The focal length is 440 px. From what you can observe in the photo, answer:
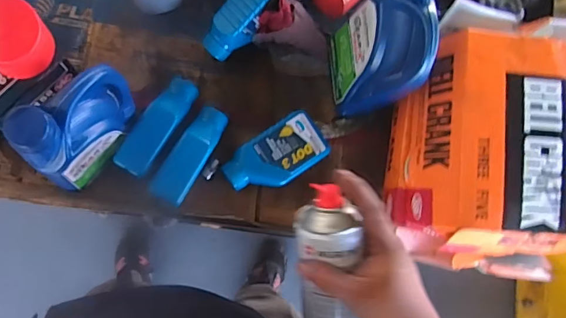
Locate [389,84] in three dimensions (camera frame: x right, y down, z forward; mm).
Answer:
(127, -90, 557)

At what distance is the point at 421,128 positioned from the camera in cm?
57.6

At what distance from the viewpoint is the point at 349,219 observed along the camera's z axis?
408 mm

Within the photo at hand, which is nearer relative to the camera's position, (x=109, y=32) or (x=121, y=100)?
(x=121, y=100)

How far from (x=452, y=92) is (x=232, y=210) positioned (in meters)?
0.309

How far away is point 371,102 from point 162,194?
292 mm

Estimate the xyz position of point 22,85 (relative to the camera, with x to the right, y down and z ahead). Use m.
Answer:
(-0.263, -0.075, 0.421)

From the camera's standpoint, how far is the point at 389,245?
39.3cm

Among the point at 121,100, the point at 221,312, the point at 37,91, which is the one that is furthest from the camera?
the point at 221,312

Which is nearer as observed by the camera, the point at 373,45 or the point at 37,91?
the point at 37,91

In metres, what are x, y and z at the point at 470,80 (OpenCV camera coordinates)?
(0.210, -0.088, 0.528)

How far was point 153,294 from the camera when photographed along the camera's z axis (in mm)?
544

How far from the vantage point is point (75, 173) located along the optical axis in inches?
18.22

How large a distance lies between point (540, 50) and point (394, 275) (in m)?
0.345

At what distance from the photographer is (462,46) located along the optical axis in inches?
21.20

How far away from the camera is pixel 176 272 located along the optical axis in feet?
3.986

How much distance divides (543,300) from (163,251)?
1.239m

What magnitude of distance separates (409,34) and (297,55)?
0.181 metres

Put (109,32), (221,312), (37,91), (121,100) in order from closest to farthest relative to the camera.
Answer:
1. (37,91)
2. (121,100)
3. (221,312)
4. (109,32)

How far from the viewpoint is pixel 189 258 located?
1.223 m

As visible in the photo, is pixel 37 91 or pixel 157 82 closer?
pixel 37 91

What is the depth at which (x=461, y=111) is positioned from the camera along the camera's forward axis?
0.529m

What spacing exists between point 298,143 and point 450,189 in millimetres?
193
